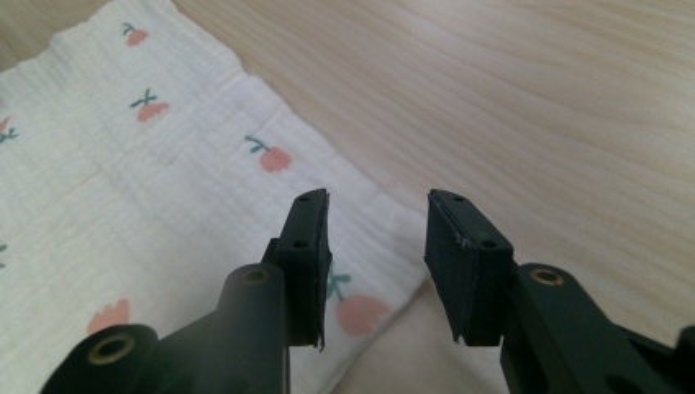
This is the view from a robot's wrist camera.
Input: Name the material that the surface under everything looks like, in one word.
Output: Wood
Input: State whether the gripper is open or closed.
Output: The gripper is open.
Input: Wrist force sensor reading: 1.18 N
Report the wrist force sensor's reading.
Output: The wrist force sensor reads 1.18 N.
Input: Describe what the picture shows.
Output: A black two-fingered gripper is positioned above the corner of a white cloth printed with pinkish-red fruit or flower shapes, lying on a light wood-grain surface.
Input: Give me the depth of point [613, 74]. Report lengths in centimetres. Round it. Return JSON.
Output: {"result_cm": 15}
